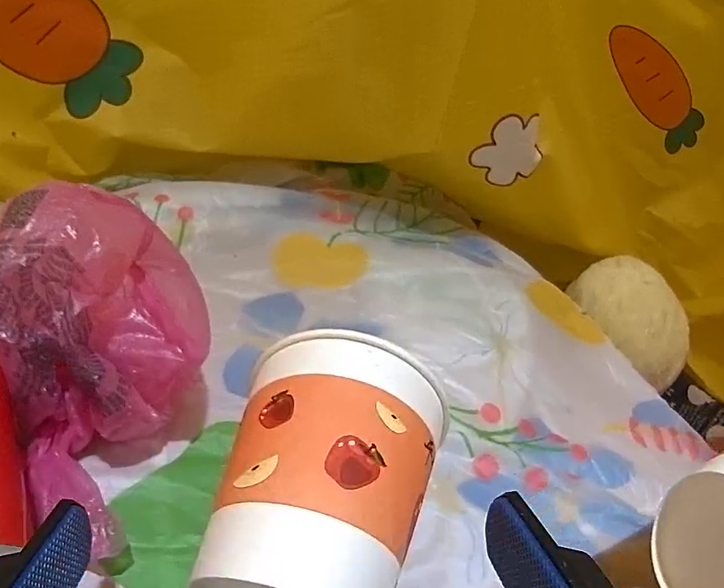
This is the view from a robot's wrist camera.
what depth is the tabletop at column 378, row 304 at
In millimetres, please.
Depth: 299 millimetres.
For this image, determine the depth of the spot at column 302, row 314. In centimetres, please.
Around 28.1 centimetres.
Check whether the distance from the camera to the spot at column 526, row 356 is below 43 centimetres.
yes
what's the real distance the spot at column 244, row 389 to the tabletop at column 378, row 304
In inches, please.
Straight line: 4.3 inches.
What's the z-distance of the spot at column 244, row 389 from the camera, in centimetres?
It's 22.0 centimetres away.
